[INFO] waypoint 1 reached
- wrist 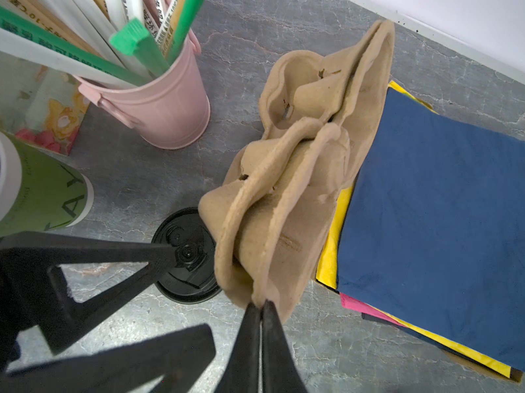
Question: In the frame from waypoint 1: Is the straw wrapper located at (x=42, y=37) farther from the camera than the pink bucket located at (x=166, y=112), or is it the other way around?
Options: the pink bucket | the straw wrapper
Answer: the pink bucket

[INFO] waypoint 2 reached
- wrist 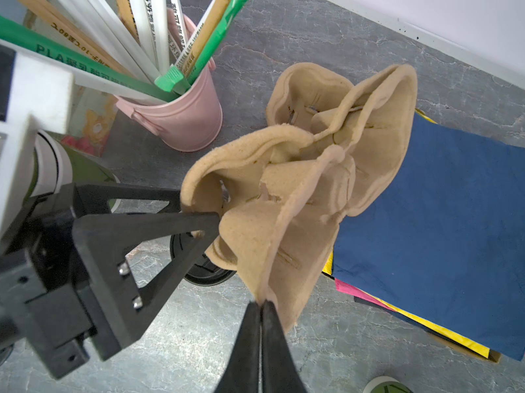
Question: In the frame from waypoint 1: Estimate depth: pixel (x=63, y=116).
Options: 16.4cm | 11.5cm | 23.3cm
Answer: 23.3cm

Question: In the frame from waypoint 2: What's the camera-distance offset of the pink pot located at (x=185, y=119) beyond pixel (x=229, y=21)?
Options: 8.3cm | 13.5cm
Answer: 8.3cm

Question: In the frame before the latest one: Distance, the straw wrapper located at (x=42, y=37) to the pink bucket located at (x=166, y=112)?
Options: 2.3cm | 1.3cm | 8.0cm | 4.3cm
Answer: 8.0cm

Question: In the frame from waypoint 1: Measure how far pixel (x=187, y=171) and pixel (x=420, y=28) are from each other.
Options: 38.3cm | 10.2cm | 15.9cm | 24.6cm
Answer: 38.3cm

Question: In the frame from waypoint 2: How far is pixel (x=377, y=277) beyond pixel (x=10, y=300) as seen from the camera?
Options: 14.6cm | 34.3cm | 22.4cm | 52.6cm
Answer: 14.6cm

